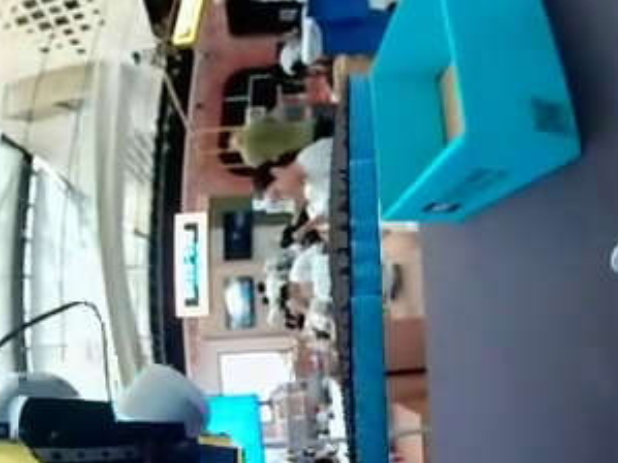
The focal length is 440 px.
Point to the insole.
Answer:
(368, 437)

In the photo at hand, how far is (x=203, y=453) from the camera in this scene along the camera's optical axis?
19.0 cm

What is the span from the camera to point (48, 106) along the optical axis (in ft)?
18.07

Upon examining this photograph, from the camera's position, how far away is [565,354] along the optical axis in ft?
1.36

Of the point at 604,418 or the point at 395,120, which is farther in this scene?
the point at 395,120

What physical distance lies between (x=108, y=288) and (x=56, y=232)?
1.13 m

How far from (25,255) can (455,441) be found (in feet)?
20.20

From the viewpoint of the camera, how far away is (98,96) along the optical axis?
559.6 centimetres

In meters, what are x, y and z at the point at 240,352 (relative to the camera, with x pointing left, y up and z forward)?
(1.029, -1.733, 6.178)

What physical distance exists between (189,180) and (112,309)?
2.38 metres

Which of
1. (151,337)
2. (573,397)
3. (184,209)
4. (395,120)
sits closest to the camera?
(573,397)

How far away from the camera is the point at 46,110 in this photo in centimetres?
550.5

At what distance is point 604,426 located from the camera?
1.083 feet

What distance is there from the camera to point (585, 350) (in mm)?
378

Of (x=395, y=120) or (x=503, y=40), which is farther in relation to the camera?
(x=395, y=120)

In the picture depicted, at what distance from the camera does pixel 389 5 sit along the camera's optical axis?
3.54 m

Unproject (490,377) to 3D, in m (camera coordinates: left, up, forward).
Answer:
(-0.280, -0.220, 0.601)

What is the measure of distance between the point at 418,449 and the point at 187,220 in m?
5.55
